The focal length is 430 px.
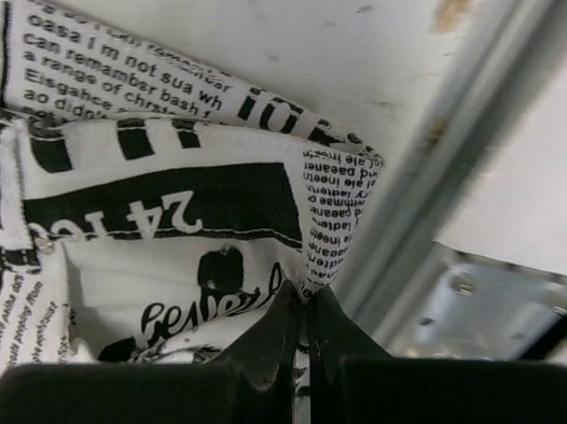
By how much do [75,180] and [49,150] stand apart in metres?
0.01

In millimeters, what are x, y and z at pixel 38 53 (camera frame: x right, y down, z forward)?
(-66, -43, 119)

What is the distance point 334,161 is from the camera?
127 mm

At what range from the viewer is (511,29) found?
5.10 inches

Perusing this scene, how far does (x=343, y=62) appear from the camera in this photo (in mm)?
129

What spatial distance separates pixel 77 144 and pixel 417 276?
0.14m

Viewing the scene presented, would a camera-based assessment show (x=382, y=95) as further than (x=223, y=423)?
Yes

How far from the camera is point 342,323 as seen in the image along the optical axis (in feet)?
0.33

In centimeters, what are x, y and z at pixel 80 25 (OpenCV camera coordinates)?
(-5.4, -5.0, 11.6)

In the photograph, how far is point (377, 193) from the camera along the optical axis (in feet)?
0.52

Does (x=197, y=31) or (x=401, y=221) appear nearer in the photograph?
(x=197, y=31)

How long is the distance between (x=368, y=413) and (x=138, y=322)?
0.15m

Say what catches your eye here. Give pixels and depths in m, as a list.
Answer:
- cloth (171, 199): 0.139 m

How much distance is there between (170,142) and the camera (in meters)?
0.13

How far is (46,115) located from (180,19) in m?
0.05

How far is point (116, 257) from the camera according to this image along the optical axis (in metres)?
0.15

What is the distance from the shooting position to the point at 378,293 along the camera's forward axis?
18.9cm
